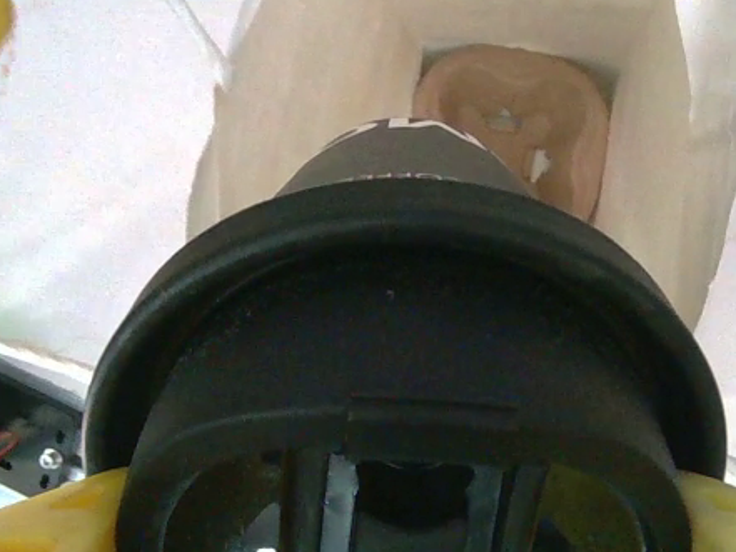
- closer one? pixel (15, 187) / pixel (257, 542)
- Pixel (257, 542).
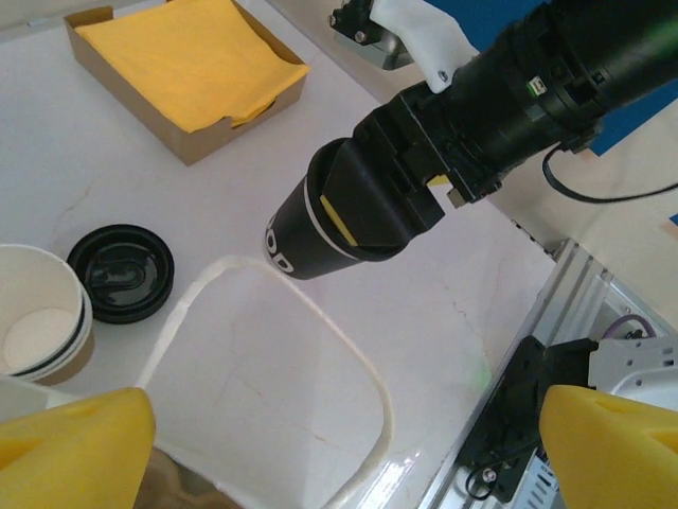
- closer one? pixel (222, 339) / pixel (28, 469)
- Pixel (28, 469).
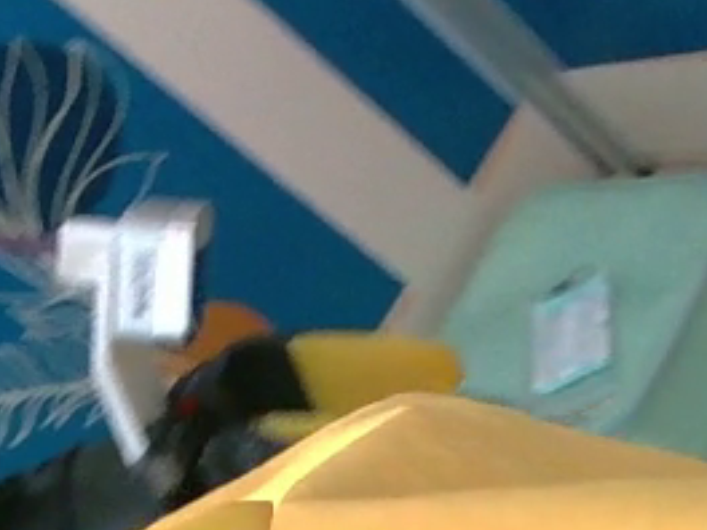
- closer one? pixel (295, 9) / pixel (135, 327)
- Pixel (135, 327).
